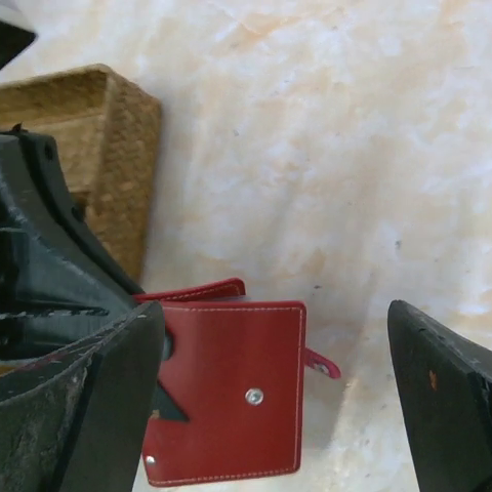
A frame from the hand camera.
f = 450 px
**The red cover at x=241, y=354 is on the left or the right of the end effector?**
Left

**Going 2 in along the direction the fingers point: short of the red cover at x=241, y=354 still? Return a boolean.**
False

